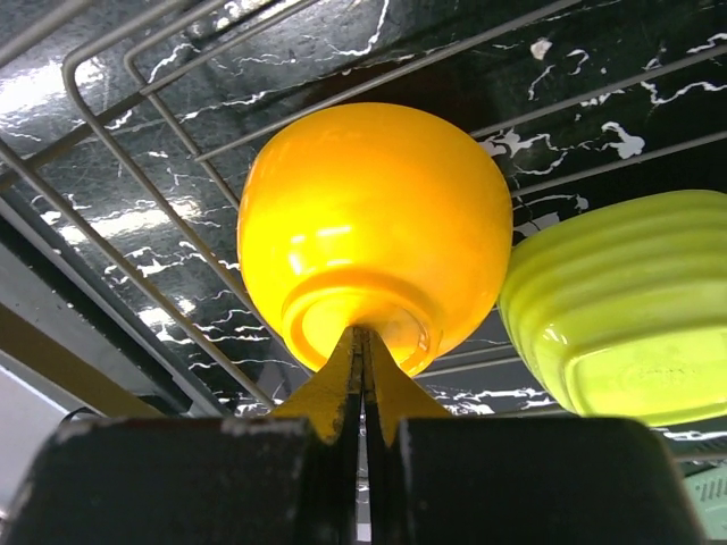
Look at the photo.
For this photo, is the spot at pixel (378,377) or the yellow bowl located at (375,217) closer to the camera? spot at pixel (378,377)
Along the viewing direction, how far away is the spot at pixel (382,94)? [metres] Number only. 0.172
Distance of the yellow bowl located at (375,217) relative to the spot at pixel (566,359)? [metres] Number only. 0.092
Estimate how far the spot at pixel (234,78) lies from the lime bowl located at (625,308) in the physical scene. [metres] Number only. 0.169
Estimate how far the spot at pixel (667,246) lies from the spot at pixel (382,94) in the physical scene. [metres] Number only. 0.116
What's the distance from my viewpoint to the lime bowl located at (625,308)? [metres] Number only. 0.152
